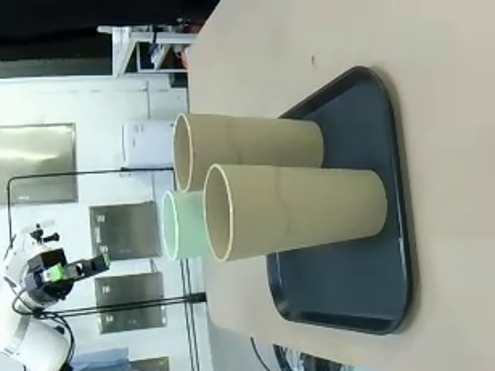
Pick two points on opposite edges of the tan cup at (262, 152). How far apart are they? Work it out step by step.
Real span: about 16.9 cm
Endpoints: (174, 152), (323, 152)
Span in the image = 323 - 174 = 149 px
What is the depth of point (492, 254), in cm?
42.6
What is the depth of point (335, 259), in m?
0.645
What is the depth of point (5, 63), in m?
3.768
